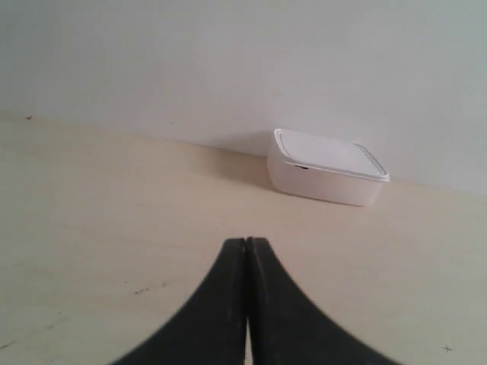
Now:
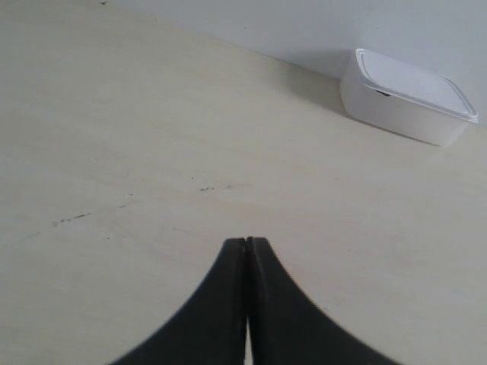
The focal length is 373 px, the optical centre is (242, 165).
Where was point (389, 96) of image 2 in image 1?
[307, 169]
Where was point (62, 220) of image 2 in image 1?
out of view
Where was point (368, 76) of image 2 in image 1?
[287, 153]
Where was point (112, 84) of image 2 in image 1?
[38, 197]
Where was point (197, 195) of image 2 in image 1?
[131, 300]
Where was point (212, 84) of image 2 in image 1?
[143, 179]
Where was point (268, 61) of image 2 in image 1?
[197, 150]
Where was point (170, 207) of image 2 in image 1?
[102, 319]
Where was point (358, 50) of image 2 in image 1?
[276, 130]
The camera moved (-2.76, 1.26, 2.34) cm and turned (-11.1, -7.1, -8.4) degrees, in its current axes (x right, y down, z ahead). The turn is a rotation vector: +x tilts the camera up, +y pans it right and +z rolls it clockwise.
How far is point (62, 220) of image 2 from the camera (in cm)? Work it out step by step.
Match in image 1: out of view, so can't triangulate
Depth by eye ≈ 29.5 cm
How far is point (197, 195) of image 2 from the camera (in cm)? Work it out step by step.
Match in image 1: (131, 300)
Lens distortion: small
Corrected for the turn = (131, 300) rotated by (11.1, 7.1, 8.4) degrees = (172, 207)
Parallax in x = 172 - 197 = -25 px
Pixels from centre = 172 - 242 = -70 px
Depth = (focal length * move right - pixels from centre * move ahead) / parallax = (373 * (-2.76) - (-70) * 2.34) / (-25) = (-1029.48 - (-163.8)) / (-25) = -865.68 / (-25) = 34.6 cm
